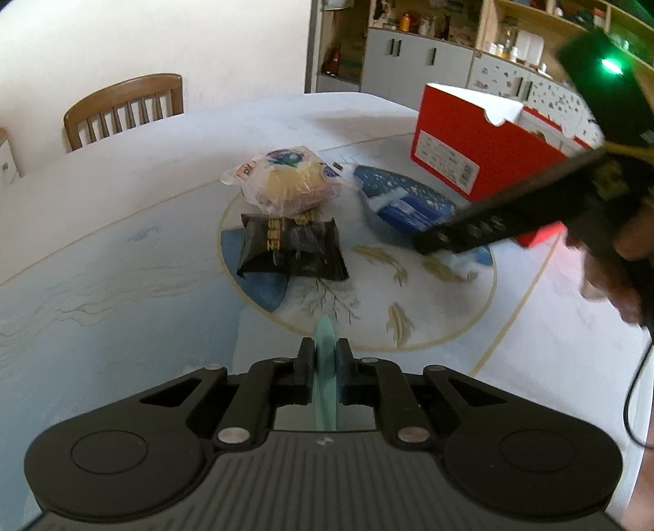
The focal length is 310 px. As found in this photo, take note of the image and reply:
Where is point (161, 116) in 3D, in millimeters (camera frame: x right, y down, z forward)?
(-609, -579, 911)

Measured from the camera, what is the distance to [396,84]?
212.6 cm

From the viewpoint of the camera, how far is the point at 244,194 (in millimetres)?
251

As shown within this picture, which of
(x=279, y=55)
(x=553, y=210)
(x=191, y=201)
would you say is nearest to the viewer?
(x=553, y=210)

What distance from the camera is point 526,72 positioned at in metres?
1.30

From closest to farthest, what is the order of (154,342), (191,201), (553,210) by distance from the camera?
(553,210)
(154,342)
(191,201)

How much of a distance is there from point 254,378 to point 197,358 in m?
0.10

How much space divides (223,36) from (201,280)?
1.18m

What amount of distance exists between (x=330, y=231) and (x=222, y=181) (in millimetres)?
153

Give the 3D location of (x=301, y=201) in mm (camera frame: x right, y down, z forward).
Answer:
(-20, -60, 258)

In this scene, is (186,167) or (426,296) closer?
(426,296)

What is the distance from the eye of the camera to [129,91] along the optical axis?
0.75 m

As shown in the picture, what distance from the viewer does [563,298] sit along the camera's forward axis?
0.23 meters

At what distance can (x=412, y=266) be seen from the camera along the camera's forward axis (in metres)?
0.24

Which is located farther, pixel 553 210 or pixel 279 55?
pixel 279 55

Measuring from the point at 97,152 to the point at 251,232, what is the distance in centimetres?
38.4

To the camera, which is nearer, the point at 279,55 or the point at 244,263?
the point at 244,263

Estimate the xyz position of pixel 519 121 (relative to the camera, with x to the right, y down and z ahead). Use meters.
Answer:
(0.369, -0.285, 0.442)

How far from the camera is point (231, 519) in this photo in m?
0.04

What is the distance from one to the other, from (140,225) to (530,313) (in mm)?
353

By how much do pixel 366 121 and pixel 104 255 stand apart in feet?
1.52

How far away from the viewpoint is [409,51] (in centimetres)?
187.2

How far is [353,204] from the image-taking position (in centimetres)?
29.3
